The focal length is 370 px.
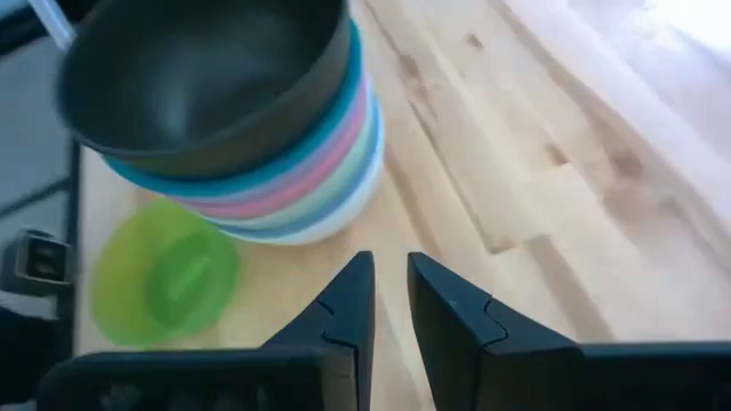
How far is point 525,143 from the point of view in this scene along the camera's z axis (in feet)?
1.004

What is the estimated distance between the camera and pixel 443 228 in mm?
294

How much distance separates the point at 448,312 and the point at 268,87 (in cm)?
21.2

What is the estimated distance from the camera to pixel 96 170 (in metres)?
0.420

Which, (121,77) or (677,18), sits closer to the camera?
(121,77)

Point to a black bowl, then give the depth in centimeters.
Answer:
(195, 69), 23.6 centimeters

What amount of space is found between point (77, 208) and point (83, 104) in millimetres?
283

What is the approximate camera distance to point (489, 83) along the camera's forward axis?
338 mm

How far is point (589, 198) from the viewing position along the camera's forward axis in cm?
27.6

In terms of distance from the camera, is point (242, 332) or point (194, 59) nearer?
point (194, 59)

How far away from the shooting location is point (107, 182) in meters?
0.407

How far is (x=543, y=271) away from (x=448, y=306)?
0.220 m

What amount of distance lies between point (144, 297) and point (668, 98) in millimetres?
467

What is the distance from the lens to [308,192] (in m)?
0.205

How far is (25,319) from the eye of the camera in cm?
34.9

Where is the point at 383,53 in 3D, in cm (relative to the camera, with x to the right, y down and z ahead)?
(2.1, -15.6, 38.5)

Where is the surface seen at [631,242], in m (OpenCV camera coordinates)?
(0.186, 0.027, 0.257)
